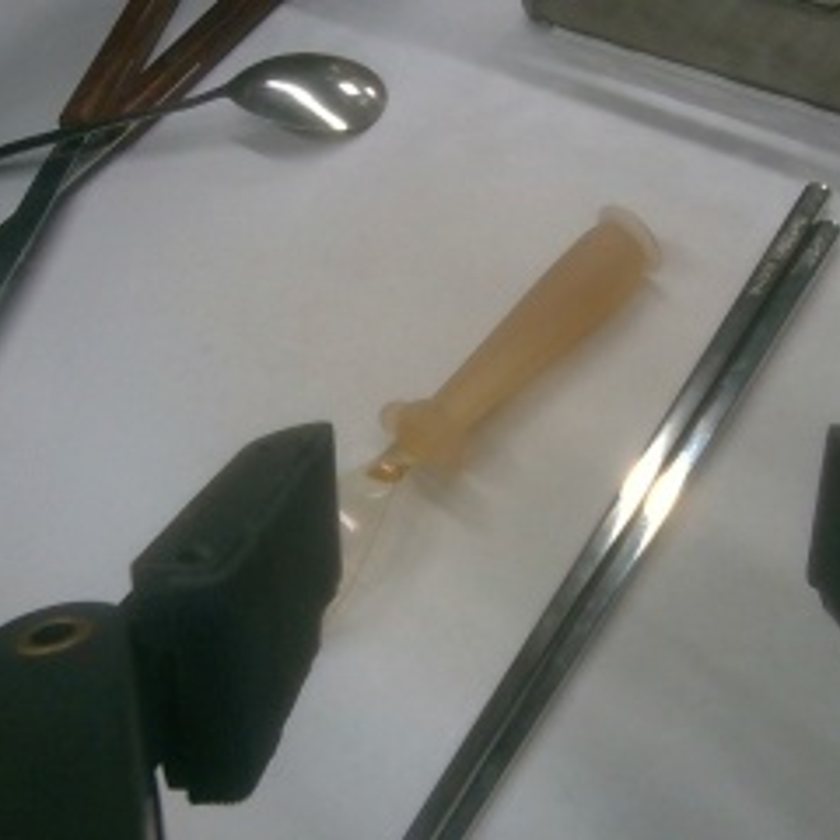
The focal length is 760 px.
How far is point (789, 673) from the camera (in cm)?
14.9
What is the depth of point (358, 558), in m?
0.180
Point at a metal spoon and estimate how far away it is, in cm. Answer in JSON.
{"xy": [313, 92], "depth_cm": 25.5}
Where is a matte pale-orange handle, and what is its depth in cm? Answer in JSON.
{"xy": [593, 278], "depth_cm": 18.6}
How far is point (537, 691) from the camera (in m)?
0.157
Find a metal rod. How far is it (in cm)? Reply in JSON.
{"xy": [740, 341], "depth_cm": 18.4}
